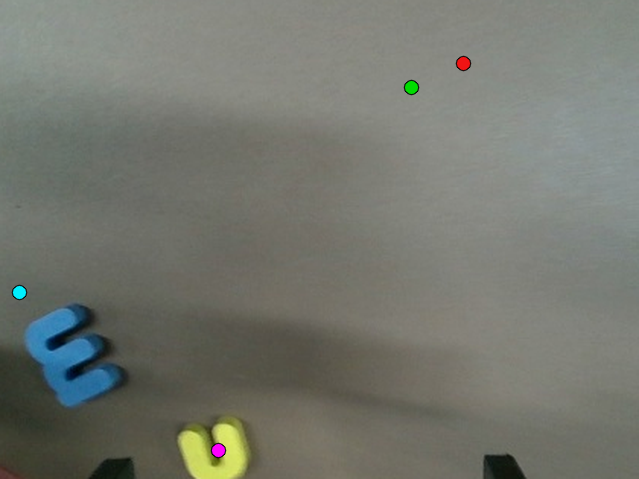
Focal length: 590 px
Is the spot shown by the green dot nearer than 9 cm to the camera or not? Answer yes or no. no
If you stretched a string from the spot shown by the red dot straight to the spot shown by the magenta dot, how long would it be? around 17.9 cm
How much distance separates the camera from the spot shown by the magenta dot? around 24.1 cm
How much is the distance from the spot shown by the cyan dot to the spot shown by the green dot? around 17.3 cm
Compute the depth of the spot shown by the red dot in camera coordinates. around 21.0 cm
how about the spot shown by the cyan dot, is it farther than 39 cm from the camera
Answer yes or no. no
